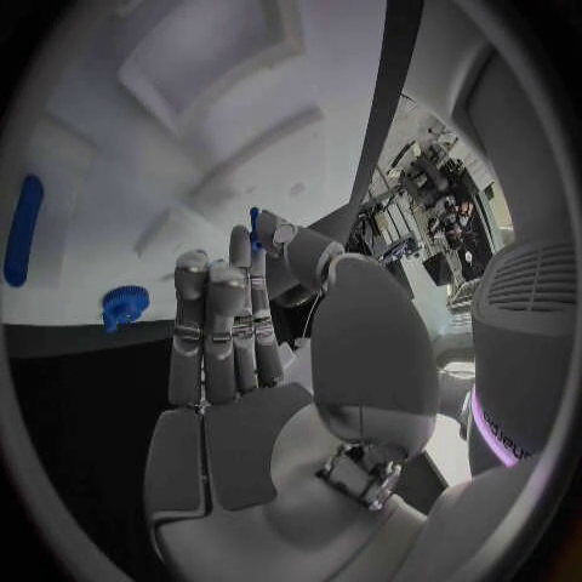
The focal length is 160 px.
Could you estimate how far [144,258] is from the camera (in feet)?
0.396

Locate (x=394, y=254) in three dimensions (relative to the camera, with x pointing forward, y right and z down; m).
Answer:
(1.303, 1.005, -0.269)

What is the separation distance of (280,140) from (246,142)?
0.078 feet

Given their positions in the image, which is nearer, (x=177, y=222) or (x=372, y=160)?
(x=177, y=222)

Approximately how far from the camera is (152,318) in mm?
234

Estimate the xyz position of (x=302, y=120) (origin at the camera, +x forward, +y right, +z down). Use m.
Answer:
(0.089, 0.011, -0.094)

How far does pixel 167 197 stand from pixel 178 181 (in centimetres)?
1.4

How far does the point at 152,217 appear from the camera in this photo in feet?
0.309

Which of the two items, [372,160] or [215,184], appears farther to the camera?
[372,160]

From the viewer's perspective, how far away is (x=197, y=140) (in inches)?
2.81

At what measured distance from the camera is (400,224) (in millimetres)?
2303

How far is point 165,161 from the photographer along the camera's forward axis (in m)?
0.070

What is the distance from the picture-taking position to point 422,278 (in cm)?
238.0

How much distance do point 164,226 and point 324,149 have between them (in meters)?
0.147

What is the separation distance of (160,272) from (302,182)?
0.569ft

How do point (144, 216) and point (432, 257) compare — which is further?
point (432, 257)

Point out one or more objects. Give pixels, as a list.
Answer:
- small blue peg (254,220)

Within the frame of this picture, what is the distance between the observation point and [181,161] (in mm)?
77
